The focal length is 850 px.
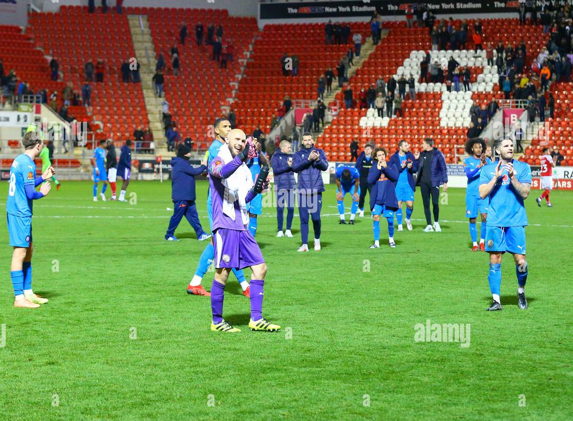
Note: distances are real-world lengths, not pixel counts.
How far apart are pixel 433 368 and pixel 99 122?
151 ft

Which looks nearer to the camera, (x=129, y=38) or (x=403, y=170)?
(x=403, y=170)

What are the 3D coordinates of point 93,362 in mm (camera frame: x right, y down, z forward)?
(-1872, 1476, 8196)

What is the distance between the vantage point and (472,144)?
54.8ft

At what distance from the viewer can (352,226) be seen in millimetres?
23693

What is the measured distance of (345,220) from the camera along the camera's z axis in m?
24.7

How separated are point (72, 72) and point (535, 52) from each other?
29.2 m

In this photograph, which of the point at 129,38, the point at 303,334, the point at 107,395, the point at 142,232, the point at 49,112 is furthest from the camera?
the point at 129,38

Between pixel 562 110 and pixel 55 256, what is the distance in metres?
36.6

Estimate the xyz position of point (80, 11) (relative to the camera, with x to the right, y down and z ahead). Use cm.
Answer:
(-1456, -1408, 6027)

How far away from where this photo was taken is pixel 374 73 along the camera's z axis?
177ft

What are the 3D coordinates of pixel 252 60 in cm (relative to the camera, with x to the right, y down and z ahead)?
(-237, -1040, 5883)

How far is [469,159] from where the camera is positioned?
16724 mm

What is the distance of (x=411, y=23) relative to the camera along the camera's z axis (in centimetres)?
5623

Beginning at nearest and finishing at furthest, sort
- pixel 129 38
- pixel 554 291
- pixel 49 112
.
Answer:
pixel 554 291
pixel 49 112
pixel 129 38

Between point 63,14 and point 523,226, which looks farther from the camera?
point 63,14

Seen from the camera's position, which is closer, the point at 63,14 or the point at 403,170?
the point at 403,170

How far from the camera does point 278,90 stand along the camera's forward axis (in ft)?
182

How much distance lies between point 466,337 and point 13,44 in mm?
51943

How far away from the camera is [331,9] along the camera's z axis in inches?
2347

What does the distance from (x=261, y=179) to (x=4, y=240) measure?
38.0 ft

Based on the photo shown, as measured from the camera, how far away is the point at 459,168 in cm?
4332

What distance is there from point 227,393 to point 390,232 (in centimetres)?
1181
